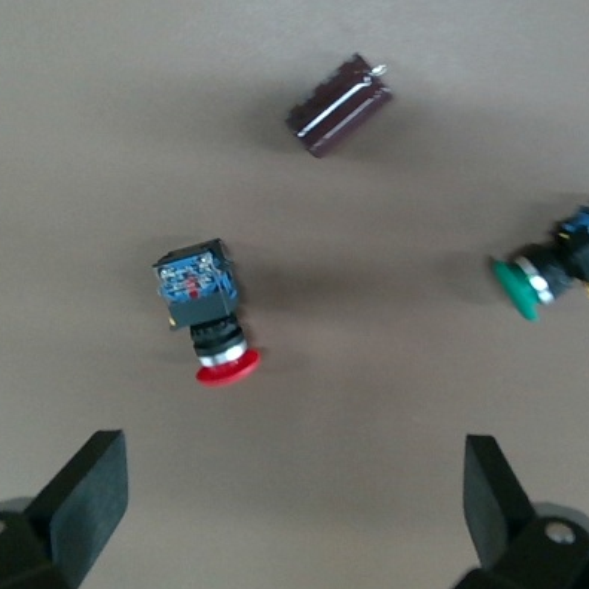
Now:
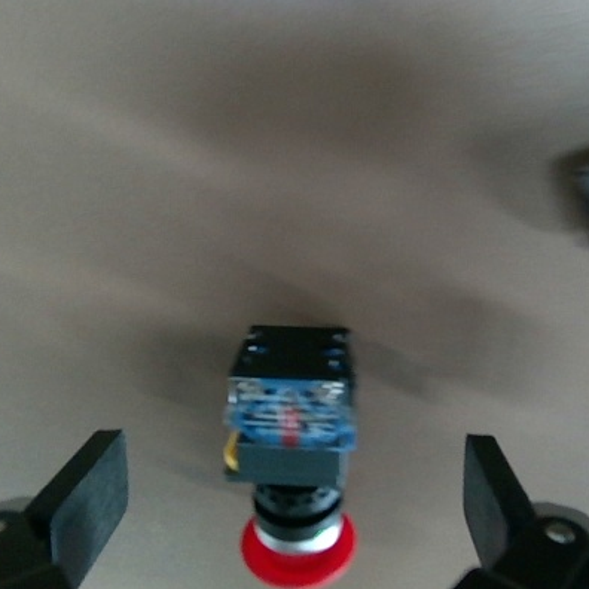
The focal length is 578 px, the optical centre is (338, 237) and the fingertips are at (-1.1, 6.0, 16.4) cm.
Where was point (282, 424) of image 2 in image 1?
[186, 286]
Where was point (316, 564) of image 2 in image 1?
[235, 366]
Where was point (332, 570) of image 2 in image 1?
[245, 367]
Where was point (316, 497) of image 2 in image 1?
[220, 326]
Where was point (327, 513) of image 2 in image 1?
[231, 336]
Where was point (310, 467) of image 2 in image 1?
[209, 307]
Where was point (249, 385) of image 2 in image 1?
[164, 270]
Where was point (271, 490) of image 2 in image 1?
[196, 329]
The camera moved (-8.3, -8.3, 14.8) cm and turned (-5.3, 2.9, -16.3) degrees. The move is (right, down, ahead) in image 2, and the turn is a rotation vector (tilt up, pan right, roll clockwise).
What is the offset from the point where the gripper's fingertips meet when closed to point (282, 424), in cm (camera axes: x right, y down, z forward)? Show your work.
Match in image 1: (186, 286)
Lens distortion: small
Without the rotation = (186, 286) rotated by (5.3, -2.9, 16.3) degrees = (154, 184)
Disparity in y = 184 - 424 = -240 px
Pixels from centre = 184 - 237 = -53 px
Depth = (focal length · move down - pixels from centre · move ahead) / disparity = (578 · (-8.3) - (-53) · 14.8) / (-240) = (-4797.4 - (-784.4)) / (-240) = -4013 / (-240) = 16.7 cm
Right of the camera = (x - centre x) · depth / focal length = (282 - 338) · 16.7 / 578 = -1.6 cm
Down from the camera = (y - centre y) · depth / focal length = (424 - 237) · 16.7 / 578 = 5.4 cm
From the fingertips = (right, down, depth) - fingertips = (-1.6, 5.4, 16.7) - (-1.1, 6.0, 16.4) = (-0.5, -0.6, 0.3) cm
Between the fingers? yes
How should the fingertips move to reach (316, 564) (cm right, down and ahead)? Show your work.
Match in image 1: (235, 366)
Lens distortion: small
Without the rotation = (235, 366) rotated by (5.3, -2.9, 16.3) degrees = (182, 275)
Disparity in y = 275 - 564 = -289 px
Pixels from centre = 275 - 237 = 38 px
Depth = (focal length · move down - pixels from centre · move ahead) / disparity = (578 · (-8.3) - 38 · 14.8) / (-289) = (-4797.4 - 562.4) / (-289) = -5359.8 / (-289) = 18.5 cm
Right of the camera = (x - centre x) · depth / focal length = (316 - 338) · 18.5 / 578 = -0.7 cm
Down from the camera = (y - centre y) · depth / focal length = (564 - 237) · 18.5 / 578 = 10.5 cm
From the fingertips = (right, down, depth) - fingertips = (-0.7, 10.5, 18.5) - (-1.1, 6.0, 16.4) = (0.4, 4.5, 2.1) cm
Between the fingers? no
